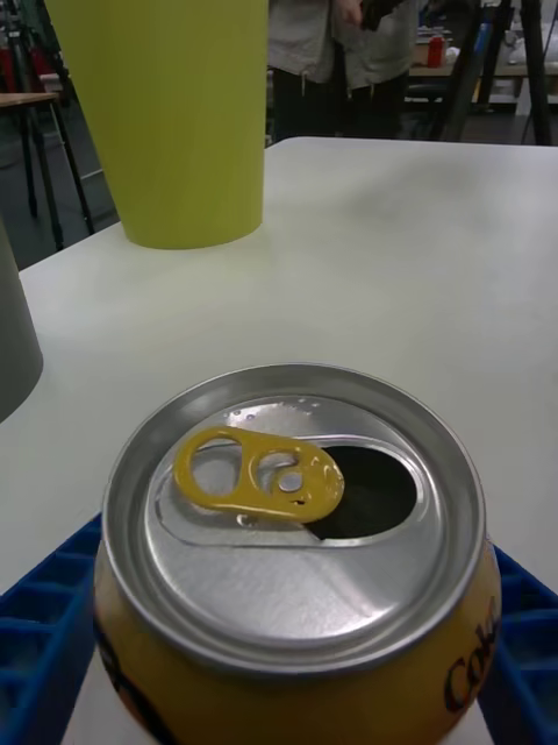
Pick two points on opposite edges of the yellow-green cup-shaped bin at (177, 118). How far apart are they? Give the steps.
True span ≈ 16.6 cm
Edge pixels: (88, 124), (264, 124)
Apparent span = 264 - 88 = 176 px
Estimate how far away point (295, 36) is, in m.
1.409
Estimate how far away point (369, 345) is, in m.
0.317
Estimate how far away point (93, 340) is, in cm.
33.8
